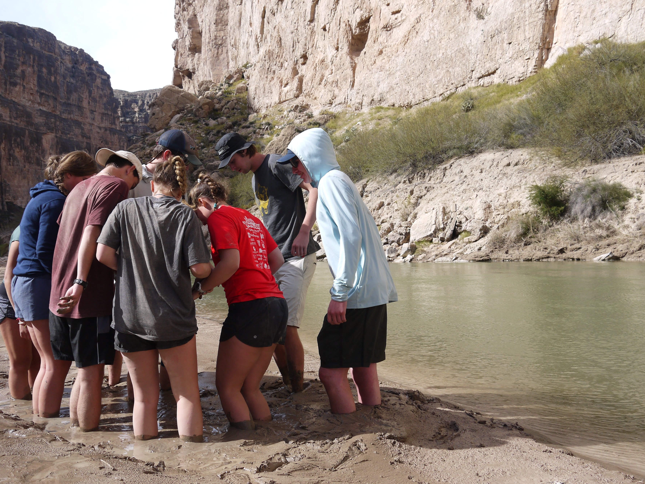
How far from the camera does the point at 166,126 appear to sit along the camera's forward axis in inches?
1527

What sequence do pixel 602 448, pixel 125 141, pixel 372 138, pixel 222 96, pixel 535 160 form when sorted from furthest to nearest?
pixel 125 141, pixel 222 96, pixel 372 138, pixel 535 160, pixel 602 448

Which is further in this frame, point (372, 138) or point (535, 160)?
point (372, 138)

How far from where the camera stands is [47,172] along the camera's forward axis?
9.82 feet

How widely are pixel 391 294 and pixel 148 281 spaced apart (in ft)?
4.37

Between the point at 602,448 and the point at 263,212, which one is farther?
the point at 263,212

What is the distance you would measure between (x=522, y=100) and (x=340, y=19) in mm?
17891

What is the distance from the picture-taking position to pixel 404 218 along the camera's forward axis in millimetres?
16904

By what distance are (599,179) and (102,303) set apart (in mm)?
14108

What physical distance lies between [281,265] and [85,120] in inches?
3183

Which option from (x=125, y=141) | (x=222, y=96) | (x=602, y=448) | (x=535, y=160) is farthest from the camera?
(x=125, y=141)

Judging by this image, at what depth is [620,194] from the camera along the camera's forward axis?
12.4 meters

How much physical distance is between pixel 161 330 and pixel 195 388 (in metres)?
0.35

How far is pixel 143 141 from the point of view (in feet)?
123

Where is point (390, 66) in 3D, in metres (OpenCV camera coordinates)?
(4.15, -10.82, 28.97)

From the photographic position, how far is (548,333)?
15.9 feet

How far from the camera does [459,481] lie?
189 cm

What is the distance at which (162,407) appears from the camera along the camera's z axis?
2.86 m

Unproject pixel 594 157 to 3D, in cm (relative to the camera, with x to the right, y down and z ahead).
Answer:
(812, -251, 1420)

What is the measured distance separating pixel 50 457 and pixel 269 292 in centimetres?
122

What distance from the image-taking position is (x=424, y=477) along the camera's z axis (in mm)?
1918

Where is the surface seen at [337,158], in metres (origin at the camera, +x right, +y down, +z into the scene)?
(0.75, -4.30, 23.99)

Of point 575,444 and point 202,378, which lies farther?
point 202,378
